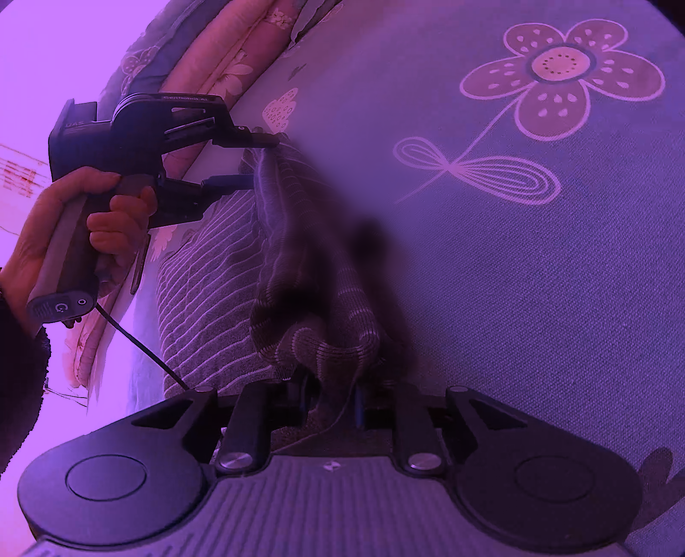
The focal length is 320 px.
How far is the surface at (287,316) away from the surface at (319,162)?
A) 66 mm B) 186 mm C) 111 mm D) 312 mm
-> B)
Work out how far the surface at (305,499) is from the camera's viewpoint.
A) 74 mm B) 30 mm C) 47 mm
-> C)
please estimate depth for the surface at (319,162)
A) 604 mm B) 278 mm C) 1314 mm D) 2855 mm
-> B)
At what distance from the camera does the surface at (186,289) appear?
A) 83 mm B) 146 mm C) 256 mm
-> C)
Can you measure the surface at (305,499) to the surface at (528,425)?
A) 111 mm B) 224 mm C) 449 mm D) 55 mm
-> D)
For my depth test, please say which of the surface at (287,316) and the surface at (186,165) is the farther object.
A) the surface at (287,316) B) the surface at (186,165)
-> B)
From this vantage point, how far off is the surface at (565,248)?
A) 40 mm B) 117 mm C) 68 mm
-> B)
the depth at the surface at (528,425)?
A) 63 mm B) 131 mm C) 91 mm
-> A)
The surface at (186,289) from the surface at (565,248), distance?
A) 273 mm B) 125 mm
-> A)
